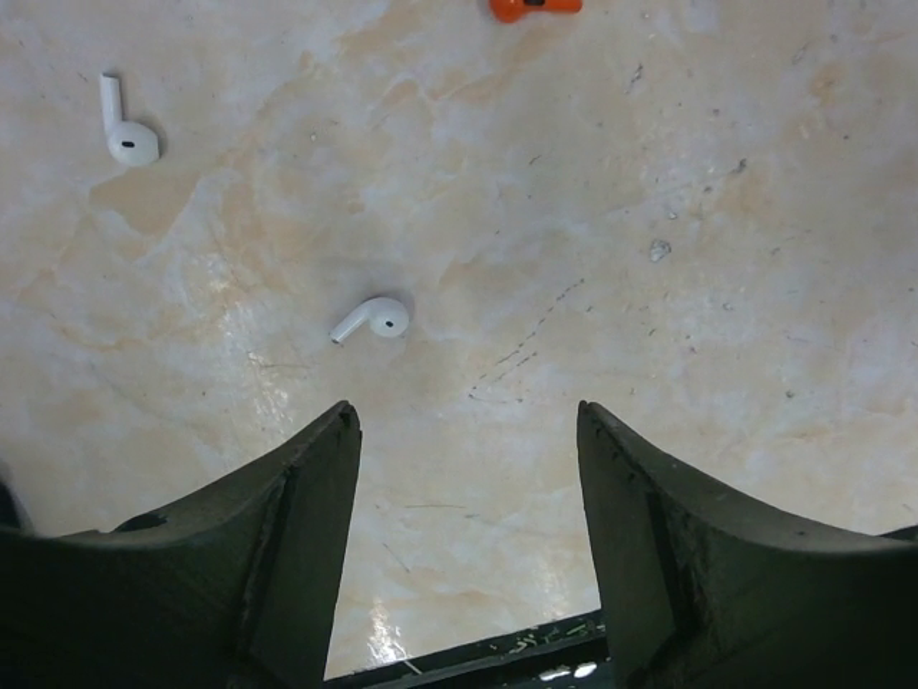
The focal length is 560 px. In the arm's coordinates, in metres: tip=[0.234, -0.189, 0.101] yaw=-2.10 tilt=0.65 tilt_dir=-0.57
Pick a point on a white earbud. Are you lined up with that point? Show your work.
White earbud: pixel (132, 142)
Going straight down, the gripper lands at: (467, 347)
Error right in the picture ≈ -0.120 m
Error up in the picture ≈ 0.080 m
Picture right, in the arm's axes = (cos(yaw), sin(yaw)) = (cos(-2.10), sin(-2.10)) = (-0.505, -0.863)
Picture up, in the arm's axes = (-sin(yaw), cos(yaw)) = (0.863, -0.505)
Move = error right · picture right + error up · picture up = -0.120 · (-0.505, -0.863) + 0.080 · (0.863, -0.505) = (0.130, 0.063) m
Goal = tip + move = (0.234, -0.189) + (0.130, 0.063) = (0.364, -0.126) m
Distance to move = √(0.130² + 0.063²) = 0.144 m
Lined up (within 0.02 m)? 0.144 ≥ 0.02, so no
